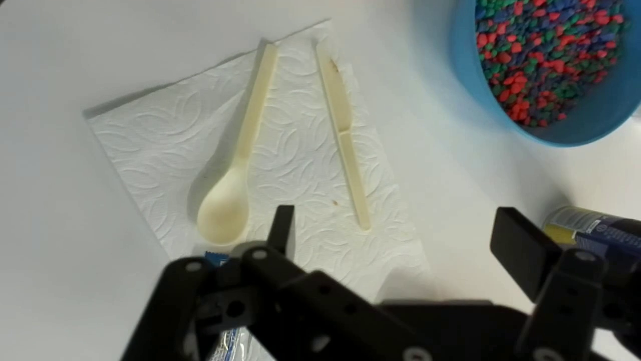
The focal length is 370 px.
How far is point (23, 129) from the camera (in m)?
0.229
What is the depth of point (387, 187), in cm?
30.4
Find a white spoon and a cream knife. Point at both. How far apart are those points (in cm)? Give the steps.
White spoon: at (223, 211), depth ≈ 26.3 cm
Cream knife: at (339, 104), depth ≈ 28.2 cm
Gap in the image plane ≈ 11.6 cm
Depth gap = 28.2 − 26.3 = 1.9 cm
Straight-line distance = √(gap in the image plane² + depth gap²) = √(11.6² + 1.9²) = 11.8 cm
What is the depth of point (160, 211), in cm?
25.6
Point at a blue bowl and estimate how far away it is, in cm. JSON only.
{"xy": [604, 109], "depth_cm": 28.9}
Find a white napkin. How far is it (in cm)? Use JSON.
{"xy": [168, 134], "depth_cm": 25.1}
